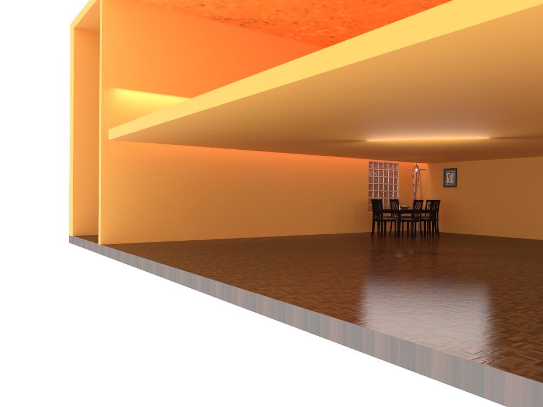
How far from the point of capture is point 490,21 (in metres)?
2.41

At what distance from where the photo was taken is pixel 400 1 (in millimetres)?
8267

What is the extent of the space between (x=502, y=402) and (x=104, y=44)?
7829 millimetres

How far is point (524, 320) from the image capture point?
10.9 ft

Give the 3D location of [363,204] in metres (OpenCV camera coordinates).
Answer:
(2.20, 0.01, 11.59)

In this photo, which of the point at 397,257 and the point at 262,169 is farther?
the point at 262,169

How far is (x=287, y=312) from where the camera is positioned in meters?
3.78

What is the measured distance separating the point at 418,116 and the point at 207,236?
5133 millimetres

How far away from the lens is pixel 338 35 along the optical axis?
1003cm

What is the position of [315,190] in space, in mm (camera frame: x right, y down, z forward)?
(988, -291, 10748)

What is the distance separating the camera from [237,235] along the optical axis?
378 inches

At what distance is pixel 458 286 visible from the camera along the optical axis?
14.9ft

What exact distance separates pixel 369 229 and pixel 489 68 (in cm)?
863

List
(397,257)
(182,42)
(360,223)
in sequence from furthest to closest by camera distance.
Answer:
(360,223), (182,42), (397,257)

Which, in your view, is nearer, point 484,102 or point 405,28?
point 405,28

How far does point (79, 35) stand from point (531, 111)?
851 cm

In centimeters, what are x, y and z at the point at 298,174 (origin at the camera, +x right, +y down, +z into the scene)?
(58, -64, 1046)

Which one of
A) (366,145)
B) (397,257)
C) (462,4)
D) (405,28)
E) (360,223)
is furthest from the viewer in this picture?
(360,223)

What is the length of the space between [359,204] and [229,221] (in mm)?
3556

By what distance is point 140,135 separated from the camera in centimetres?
710

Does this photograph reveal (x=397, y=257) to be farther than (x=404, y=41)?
Yes

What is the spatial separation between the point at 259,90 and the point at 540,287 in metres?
3.18

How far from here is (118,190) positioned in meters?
8.25
